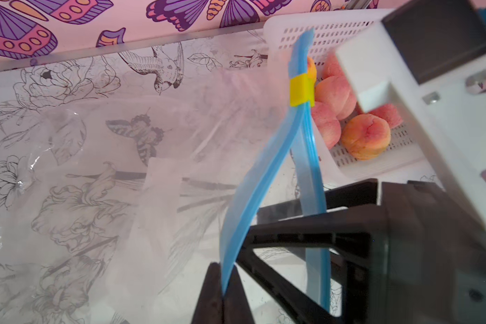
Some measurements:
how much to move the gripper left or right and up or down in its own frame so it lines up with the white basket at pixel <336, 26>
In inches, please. right: 7.3, up: 2.9
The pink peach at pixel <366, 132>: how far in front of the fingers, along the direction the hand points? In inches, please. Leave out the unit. 10.6
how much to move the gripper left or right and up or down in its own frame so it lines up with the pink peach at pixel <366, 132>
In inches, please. right: 8.7, down: 2.4
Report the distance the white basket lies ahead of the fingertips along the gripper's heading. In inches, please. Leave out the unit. 14.3
